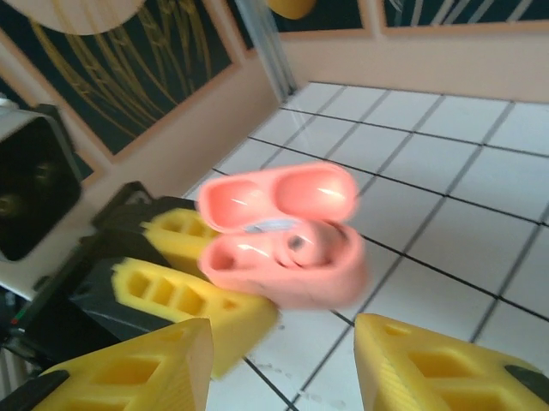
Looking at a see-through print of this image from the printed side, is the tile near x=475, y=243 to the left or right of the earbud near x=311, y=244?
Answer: right
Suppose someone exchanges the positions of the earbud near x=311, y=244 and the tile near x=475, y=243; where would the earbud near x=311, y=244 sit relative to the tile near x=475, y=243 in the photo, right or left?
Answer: right
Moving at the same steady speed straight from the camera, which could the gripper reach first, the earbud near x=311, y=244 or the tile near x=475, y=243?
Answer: the earbud
